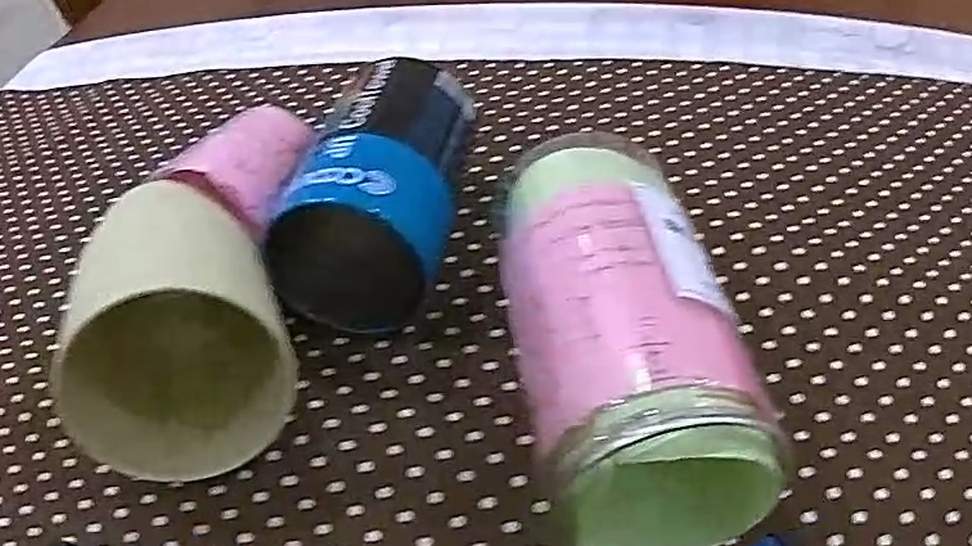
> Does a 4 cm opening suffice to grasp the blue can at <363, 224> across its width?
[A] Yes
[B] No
B
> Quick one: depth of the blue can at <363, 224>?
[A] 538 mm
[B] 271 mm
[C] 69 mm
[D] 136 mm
B
